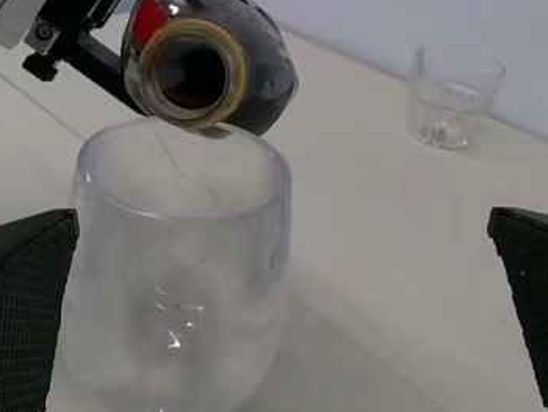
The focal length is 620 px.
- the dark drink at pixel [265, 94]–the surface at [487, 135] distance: 0.511 metres.
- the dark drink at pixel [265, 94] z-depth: 0.176 metres.
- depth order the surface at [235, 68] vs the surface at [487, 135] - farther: The surface at [487, 135].
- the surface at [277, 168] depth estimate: 0.185 metres.
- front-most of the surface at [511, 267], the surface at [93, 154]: The surface at [511, 267].
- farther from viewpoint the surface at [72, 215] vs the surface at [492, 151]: The surface at [492, 151].
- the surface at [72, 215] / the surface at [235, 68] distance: 0.077 metres.
